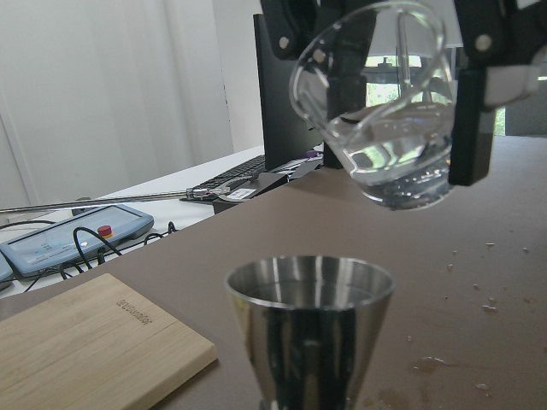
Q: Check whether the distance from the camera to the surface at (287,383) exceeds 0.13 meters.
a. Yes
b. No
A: a.
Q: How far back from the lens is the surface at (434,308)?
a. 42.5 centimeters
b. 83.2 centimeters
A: a.
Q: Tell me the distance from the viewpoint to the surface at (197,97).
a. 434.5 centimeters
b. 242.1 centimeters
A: b.
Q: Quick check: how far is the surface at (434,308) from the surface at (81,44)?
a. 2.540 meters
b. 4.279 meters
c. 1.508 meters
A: a.
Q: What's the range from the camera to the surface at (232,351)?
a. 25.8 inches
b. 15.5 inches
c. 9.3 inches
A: b.
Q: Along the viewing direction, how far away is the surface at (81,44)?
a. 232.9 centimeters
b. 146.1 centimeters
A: a.
